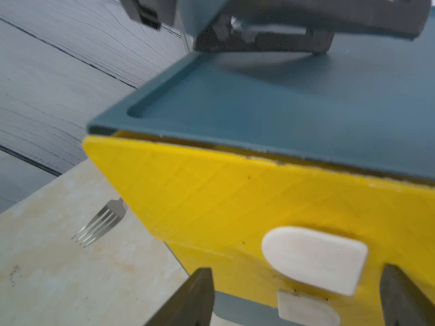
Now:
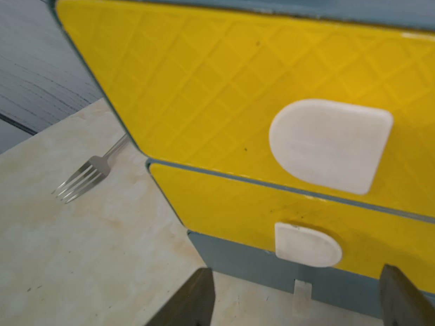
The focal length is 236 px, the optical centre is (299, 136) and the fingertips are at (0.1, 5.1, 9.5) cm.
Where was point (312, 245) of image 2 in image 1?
[312, 310]
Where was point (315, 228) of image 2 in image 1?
[314, 295]
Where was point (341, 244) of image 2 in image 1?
[339, 311]
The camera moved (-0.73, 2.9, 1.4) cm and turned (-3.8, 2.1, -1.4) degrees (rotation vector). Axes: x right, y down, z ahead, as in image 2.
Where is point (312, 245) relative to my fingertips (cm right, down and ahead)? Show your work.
In image 1: (312, 310)
Lens distortion: small, but non-square pixels can throw off triangulation
Estimated depth: about 12.8 cm
Right of the camera: about 0.7 cm
Down from the camera: about 5.5 cm
From the fingertips = (right, down, depth) - fingertips = (0.7, 5.5, 12.8) - (0.1, 5.1, 9.5) = (0.6, 0.4, 3.3) cm
Between the fingers? no
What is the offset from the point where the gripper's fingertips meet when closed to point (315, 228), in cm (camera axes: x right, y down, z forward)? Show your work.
In image 1: (314, 295)
Lens distortion: small, but non-square pixels can throw off triangulation
Estimated depth: about 12.9 cm
Right of the camera: about 0.9 cm
Down from the camera: about 4.7 cm
From the fingertips = (right, down, depth) - fingertips = (0.9, 4.7, 12.9) - (0.1, 5.1, 9.5) = (0.8, -0.4, 3.4) cm
Between the fingers? no
